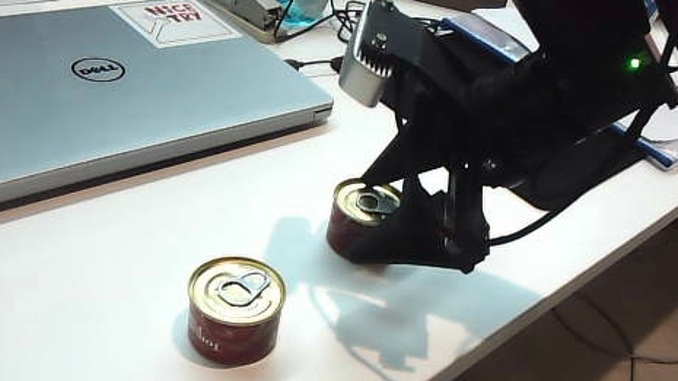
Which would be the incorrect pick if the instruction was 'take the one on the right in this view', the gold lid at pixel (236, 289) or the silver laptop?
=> The silver laptop.
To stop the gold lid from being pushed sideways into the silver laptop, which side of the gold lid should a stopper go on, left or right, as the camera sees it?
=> Left.
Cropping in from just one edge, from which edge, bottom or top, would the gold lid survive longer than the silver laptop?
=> Top.
